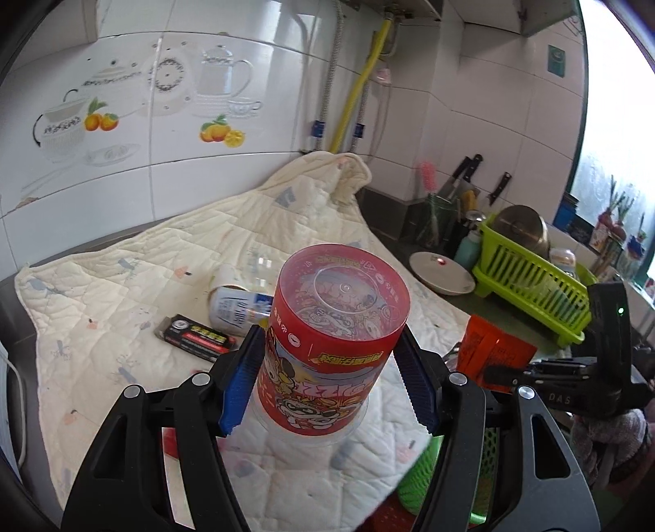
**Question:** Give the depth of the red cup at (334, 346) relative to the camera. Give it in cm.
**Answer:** 8.7 cm.

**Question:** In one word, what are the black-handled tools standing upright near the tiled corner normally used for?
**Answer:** Cutting

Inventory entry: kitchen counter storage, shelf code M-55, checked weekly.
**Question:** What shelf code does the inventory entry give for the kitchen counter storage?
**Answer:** Shelf code M-55

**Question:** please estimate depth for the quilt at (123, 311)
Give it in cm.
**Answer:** 32.2 cm.

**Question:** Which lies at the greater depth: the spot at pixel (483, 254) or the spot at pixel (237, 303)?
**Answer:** The spot at pixel (483, 254).

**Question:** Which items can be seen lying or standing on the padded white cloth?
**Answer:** A red cylindrical container with cartoon pictures, a white and blue can lying on its side, a clear glass or cup, and a small black and red packet are on the cloth.

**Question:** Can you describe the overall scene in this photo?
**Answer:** A black two-fingered gripper is positioned around a red cartoon-printed container on a quilted white cloth. Behind it is a white tiled wall with fruit and teapot pictures, a yellow pipe and some hoses. To the right are knives, a green dish rack, a second black gripper and a bright window with plants.

